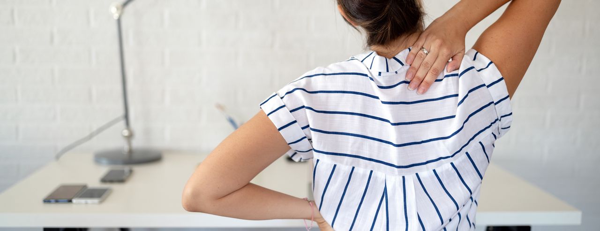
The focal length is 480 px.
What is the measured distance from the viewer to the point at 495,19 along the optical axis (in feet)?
5.98

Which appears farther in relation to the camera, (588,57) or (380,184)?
(588,57)

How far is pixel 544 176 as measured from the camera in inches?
79.0

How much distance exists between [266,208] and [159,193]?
1.87 ft

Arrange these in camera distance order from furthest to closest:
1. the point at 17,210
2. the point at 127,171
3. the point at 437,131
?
the point at 127,171 > the point at 17,210 > the point at 437,131

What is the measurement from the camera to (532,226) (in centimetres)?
200

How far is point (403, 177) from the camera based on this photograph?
2.63 feet

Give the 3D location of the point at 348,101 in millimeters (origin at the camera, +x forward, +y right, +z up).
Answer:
(782, 78, 23)

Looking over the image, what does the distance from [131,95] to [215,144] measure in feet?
1.23

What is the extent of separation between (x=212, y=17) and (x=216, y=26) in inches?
1.5

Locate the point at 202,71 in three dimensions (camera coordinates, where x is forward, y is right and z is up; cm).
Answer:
(184, -37, 17)

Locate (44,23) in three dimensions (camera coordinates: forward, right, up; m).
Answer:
(1.78, -0.95, 0.34)

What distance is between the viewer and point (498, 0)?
98 centimetres

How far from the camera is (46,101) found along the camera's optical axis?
1.85 metres

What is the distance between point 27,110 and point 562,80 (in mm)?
2094

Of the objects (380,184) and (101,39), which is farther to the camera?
(101,39)

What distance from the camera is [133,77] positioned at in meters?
1.84

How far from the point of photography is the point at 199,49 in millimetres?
1817

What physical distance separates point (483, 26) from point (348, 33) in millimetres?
515

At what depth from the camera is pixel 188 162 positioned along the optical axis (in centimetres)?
174

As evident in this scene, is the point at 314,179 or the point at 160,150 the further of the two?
the point at 160,150

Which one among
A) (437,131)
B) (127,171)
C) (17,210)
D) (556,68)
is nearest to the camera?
(437,131)

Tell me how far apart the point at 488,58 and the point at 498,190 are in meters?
0.71
